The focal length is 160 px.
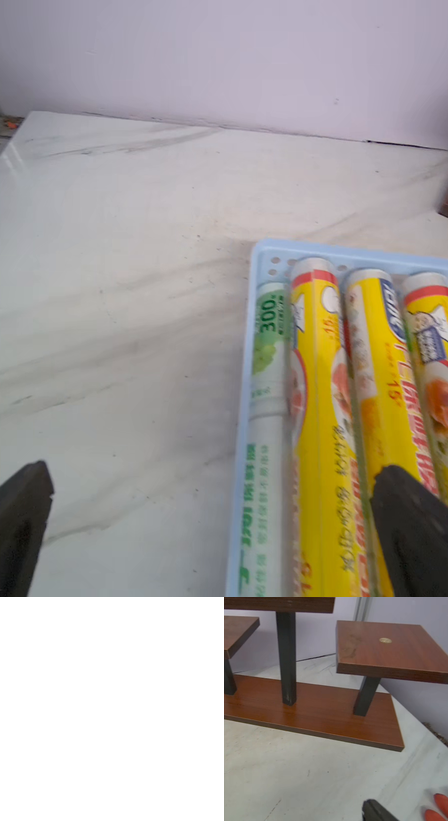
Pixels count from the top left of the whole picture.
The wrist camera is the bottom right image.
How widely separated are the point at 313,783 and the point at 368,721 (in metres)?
0.176

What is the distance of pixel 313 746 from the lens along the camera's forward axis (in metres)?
0.330

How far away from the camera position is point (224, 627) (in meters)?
0.286

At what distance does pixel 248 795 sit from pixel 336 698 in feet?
0.925

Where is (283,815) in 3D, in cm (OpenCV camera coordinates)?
(-7.8, 15.1, 23.1)

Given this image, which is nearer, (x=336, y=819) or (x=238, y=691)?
(x=336, y=819)

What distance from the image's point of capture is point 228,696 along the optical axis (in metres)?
0.364

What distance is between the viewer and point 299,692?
1.384ft

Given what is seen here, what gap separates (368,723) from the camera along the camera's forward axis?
38.2 centimetres

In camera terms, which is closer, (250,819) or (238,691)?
(250,819)

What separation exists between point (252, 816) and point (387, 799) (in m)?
0.214

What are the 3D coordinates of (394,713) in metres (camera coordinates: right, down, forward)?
(0.122, 0.010, 0.419)

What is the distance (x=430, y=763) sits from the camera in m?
0.357

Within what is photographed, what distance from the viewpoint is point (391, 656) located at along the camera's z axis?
264mm

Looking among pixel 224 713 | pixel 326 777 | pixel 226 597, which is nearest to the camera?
pixel 226 597

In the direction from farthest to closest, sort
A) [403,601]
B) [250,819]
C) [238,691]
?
[403,601]
[238,691]
[250,819]

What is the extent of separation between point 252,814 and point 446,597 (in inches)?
19.25

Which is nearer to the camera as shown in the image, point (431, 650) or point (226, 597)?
point (226, 597)

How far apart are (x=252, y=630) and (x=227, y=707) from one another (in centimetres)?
17.4

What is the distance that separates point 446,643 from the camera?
1.288 feet

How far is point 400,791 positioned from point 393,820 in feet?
0.810

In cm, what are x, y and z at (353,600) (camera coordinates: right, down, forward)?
(4.3, -30.4, 54.1)

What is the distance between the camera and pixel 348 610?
0.549 metres
